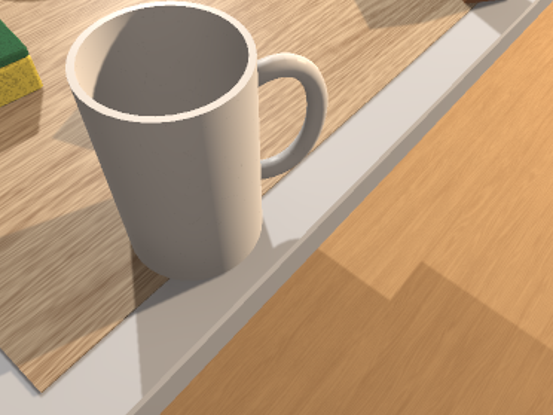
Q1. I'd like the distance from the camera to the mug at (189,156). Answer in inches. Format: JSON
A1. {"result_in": 7.9}

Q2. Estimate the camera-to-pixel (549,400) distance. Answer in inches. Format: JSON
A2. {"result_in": 35.9}

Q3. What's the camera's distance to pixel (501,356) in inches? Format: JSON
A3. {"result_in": 37.6}

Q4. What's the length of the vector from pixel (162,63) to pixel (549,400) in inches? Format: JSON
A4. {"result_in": 36.3}

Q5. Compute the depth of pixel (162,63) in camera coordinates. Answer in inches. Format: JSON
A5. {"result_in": 9.6}

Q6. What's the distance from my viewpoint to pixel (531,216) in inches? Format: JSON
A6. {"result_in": 44.4}

